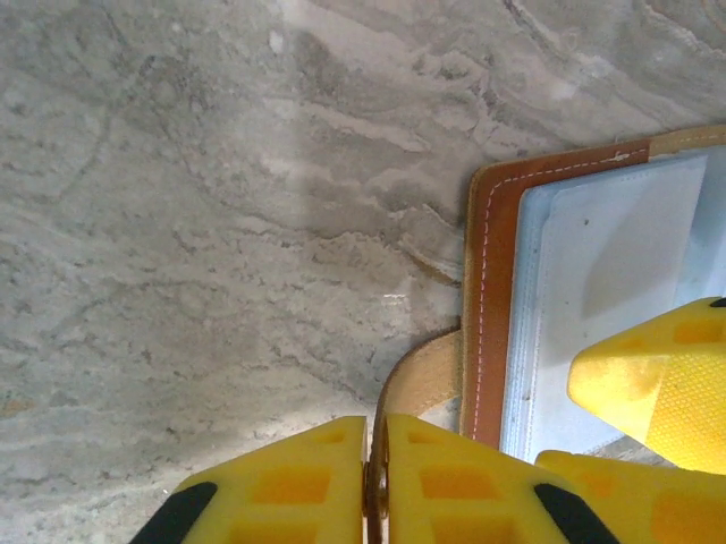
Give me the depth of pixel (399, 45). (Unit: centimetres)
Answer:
Around 8.1 centimetres.
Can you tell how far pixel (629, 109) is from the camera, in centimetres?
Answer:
Around 11.4 centimetres.
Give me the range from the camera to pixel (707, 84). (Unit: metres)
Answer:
The depth is 0.125 metres.
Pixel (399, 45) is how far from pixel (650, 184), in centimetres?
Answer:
I'd say 7.8 centimetres.
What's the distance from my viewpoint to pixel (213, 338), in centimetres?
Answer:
Its depth is about 8.5 centimetres.
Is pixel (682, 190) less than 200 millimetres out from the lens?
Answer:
Yes
